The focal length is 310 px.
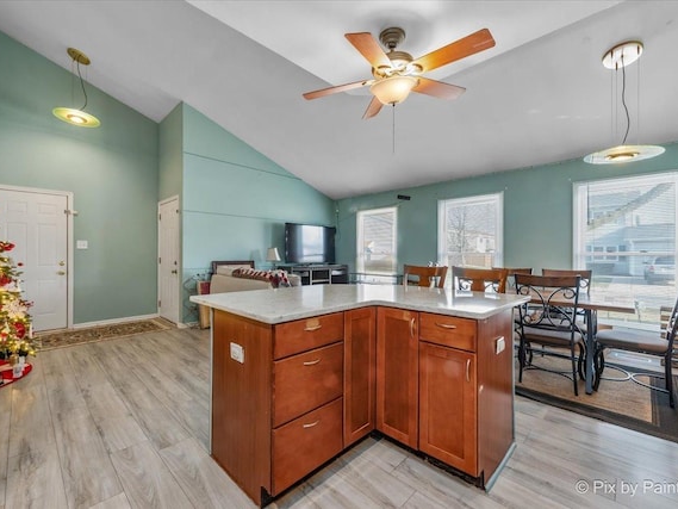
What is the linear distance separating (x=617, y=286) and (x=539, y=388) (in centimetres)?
232

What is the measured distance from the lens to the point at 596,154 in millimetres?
2676

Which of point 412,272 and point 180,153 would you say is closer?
point 412,272

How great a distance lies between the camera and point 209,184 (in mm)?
5233

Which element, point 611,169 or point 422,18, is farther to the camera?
point 611,169

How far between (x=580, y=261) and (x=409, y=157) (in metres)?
2.85

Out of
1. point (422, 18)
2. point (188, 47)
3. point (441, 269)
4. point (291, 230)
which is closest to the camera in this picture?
point (422, 18)

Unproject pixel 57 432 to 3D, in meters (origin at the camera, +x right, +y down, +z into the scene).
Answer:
(-1.90, 1.20, 2.03)

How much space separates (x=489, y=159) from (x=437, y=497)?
14.6ft

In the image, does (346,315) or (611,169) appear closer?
(346,315)

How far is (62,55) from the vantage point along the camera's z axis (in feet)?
14.5

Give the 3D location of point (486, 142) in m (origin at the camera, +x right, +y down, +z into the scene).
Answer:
(2.05, -1.56, 4.30)

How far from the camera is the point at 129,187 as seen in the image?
208 inches

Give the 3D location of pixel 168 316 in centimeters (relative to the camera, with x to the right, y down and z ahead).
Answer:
(-296, 107, 525)

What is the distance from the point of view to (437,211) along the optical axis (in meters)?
5.70

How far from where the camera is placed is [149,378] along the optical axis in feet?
9.53

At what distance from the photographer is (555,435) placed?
82.0 inches

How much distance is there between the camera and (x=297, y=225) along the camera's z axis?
635 centimetres

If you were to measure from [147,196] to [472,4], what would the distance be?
18.4 ft

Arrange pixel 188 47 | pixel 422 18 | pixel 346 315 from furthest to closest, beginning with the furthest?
pixel 188 47
pixel 422 18
pixel 346 315

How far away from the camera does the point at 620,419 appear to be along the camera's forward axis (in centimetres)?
229

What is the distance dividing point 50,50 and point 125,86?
3.19 ft

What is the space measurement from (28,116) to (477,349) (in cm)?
641
